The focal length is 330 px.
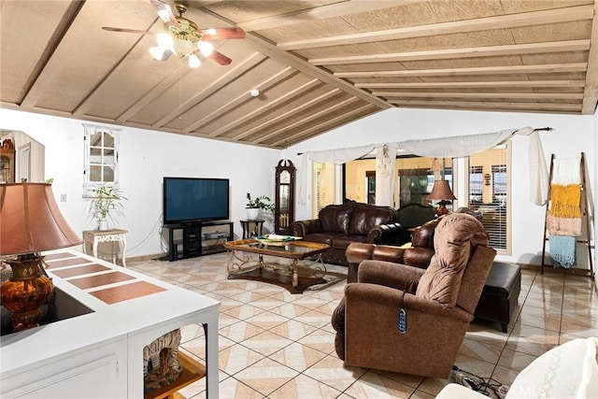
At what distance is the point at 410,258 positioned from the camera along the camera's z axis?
307 cm

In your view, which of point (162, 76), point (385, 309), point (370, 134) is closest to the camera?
point (385, 309)

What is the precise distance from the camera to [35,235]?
1053 mm

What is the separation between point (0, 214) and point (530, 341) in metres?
3.47

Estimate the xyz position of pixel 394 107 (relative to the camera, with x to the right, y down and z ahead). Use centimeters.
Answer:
(189, -180, 646)

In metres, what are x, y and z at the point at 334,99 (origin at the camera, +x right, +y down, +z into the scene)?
(0.62, -1.73, 5.68)

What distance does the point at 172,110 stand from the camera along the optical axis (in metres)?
5.31

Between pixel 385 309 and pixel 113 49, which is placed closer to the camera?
pixel 385 309

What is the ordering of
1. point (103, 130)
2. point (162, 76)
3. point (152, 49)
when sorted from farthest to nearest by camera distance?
1. point (103, 130)
2. point (162, 76)
3. point (152, 49)

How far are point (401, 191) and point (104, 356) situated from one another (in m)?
6.14

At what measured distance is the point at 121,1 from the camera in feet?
9.15

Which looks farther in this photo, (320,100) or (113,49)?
(320,100)

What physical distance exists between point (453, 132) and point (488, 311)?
381 centimetres

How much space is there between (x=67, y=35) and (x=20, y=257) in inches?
117

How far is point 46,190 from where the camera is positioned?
3.79 ft

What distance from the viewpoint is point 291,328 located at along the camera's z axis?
2.93m

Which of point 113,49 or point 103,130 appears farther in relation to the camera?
point 103,130

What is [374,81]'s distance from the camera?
4.78m

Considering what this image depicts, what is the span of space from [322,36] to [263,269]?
3.29 metres

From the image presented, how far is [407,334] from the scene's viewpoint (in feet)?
6.57

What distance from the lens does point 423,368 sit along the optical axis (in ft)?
6.61

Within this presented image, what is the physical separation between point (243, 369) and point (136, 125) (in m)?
4.79

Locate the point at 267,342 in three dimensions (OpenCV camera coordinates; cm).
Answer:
(-25, 116, 266)
